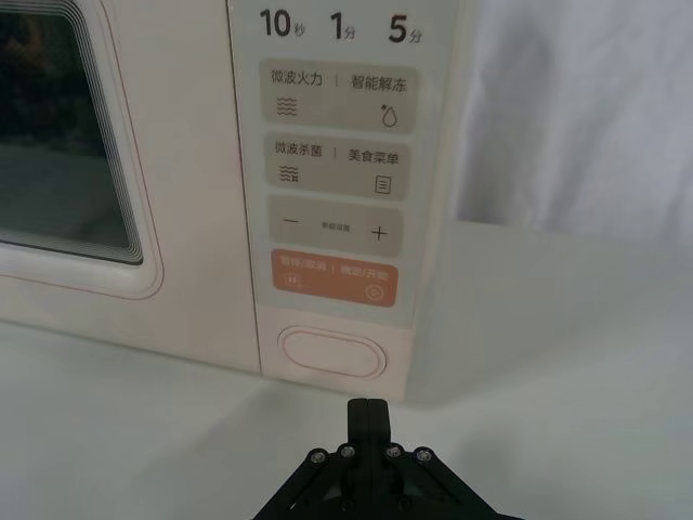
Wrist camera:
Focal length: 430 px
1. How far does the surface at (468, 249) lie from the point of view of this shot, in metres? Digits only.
0.406
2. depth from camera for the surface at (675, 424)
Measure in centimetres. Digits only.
24.4
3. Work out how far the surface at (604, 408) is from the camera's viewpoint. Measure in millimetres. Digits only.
252
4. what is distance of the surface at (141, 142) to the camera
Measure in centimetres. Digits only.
18.4
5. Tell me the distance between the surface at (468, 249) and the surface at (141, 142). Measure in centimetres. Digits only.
30.5
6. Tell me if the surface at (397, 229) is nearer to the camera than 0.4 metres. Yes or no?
yes
